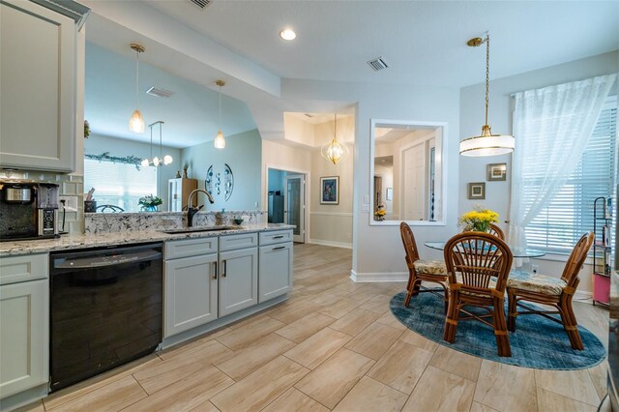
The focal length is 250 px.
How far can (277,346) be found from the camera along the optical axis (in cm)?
204

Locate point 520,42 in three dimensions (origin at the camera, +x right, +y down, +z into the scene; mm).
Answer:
(2365, -1834, 2803)

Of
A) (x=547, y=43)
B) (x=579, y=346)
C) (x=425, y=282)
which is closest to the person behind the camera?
(x=579, y=346)

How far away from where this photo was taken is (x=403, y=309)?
2762 millimetres

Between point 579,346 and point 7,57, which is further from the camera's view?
point 579,346

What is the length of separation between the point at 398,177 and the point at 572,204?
3.03 meters

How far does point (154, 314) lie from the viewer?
1.89m

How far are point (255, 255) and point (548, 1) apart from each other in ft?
11.7

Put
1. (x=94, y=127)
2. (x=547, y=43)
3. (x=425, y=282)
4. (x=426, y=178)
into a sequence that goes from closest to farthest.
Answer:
(x=547, y=43), (x=425, y=282), (x=426, y=178), (x=94, y=127)

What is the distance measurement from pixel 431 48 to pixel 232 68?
7.80 ft

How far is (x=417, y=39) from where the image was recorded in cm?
276

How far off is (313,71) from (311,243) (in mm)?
4832

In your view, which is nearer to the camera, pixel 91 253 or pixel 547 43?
pixel 91 253

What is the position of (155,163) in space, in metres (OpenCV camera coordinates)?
(-3.64, -0.99, 5.92)

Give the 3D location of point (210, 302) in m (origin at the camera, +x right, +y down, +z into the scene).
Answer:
(-0.88, 0.85, 2.21)

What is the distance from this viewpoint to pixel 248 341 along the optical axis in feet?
6.97

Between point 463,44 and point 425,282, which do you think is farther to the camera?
point 425,282

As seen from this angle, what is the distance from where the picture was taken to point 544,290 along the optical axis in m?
2.10

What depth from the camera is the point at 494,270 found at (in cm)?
201

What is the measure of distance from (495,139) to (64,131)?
141 inches

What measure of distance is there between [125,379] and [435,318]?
2.66m

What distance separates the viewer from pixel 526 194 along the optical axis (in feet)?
11.2

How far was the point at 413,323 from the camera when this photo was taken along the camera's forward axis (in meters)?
2.45
